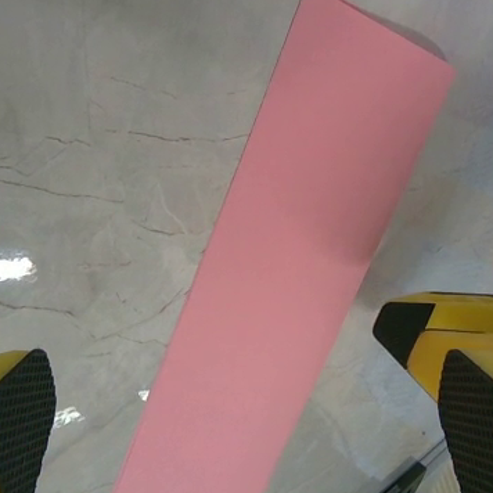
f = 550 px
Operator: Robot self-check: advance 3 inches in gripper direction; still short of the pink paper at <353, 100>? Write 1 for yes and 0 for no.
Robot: 1
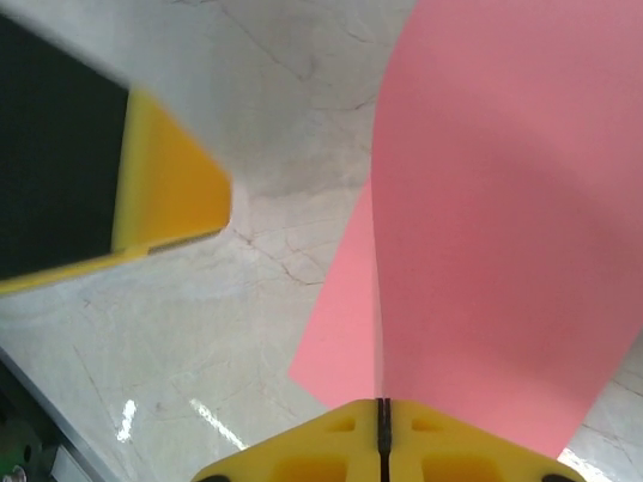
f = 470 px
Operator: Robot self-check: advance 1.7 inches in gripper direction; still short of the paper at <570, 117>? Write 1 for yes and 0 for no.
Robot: 1
